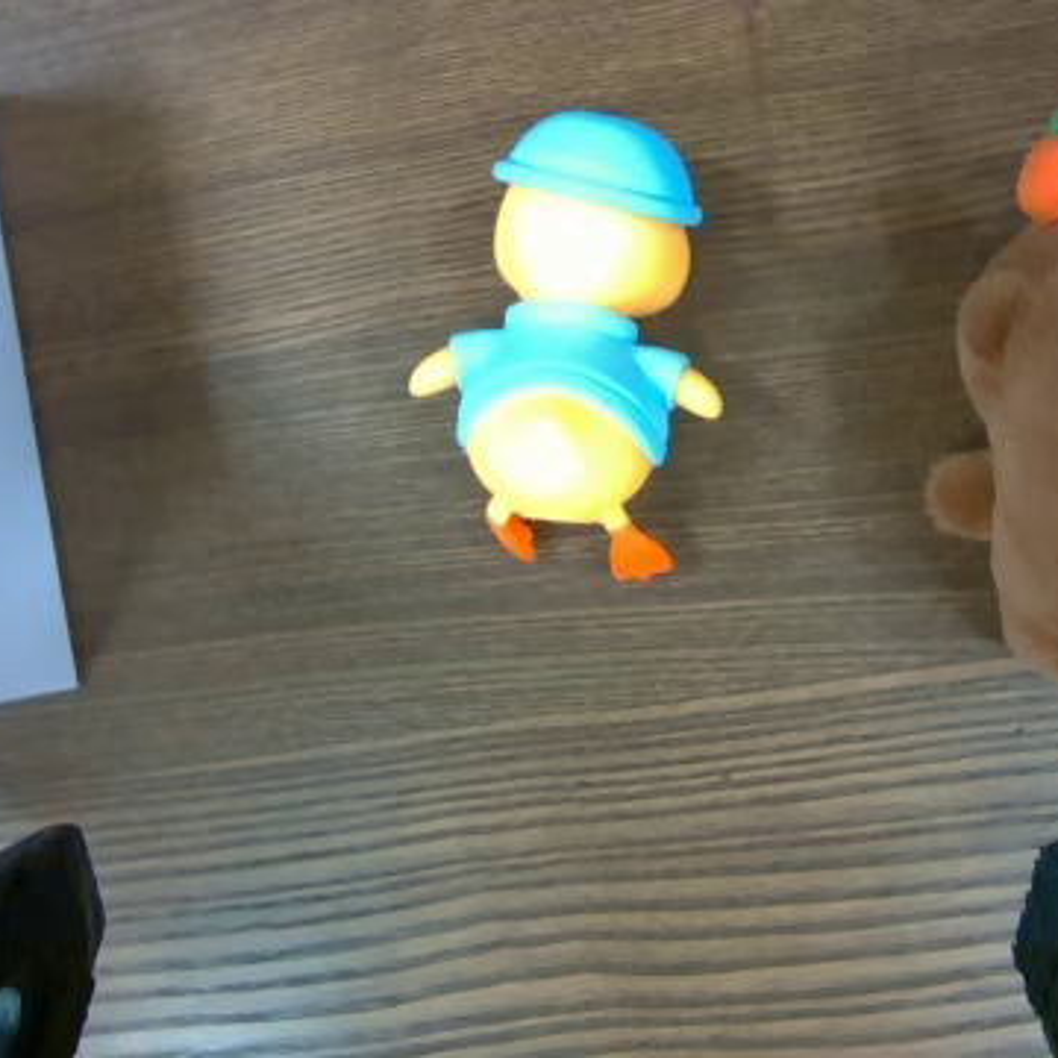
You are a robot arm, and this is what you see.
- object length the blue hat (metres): 0.042
